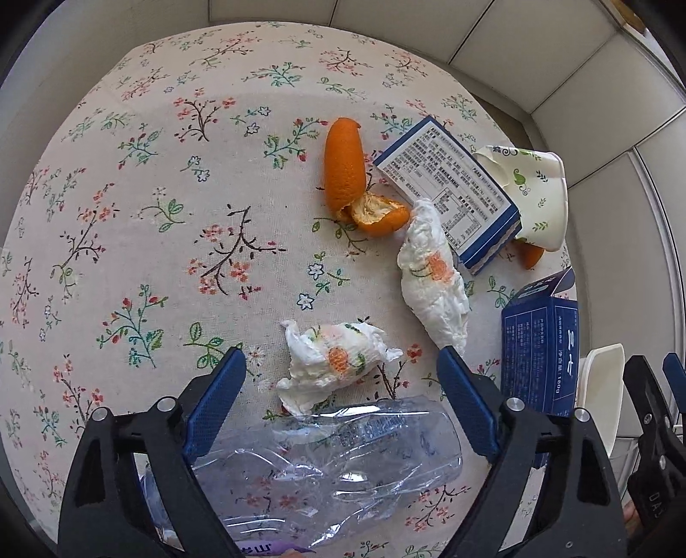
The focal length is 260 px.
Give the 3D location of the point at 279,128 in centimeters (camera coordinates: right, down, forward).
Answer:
(-4.5, -10.8, 16.2)

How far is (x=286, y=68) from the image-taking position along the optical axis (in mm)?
176

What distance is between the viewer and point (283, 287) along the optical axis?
0.14 m

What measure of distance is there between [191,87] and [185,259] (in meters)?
0.15

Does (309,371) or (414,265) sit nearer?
(309,371)

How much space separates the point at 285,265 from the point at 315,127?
0.10 m

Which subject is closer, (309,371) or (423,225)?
(309,371)

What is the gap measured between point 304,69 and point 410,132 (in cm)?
12.3

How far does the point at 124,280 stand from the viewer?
11.8 cm

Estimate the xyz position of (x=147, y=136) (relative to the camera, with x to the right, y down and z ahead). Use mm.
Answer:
(-146, -107, 135)

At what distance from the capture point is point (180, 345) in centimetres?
12.1

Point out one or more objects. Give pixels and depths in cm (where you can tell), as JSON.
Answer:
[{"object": "blue-and-white box", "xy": [451, 192], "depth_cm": 15.6}, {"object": "crushed clear plastic bottle", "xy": [343, 462]}, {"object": "orange peel", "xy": [343, 171], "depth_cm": 14.3}, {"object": "floral tablecloth", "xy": [149, 214], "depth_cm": 13.0}, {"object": "squashed paper cup", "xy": [536, 192], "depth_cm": 16.1}, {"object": "crumpled tissue", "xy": [334, 365], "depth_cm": 11.5}]

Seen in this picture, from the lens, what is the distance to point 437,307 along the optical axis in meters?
0.14

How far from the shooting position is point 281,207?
15.3 cm

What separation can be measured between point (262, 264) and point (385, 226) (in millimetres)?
72

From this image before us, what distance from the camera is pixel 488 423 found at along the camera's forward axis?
0.210ft

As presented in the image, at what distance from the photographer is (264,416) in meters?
0.12
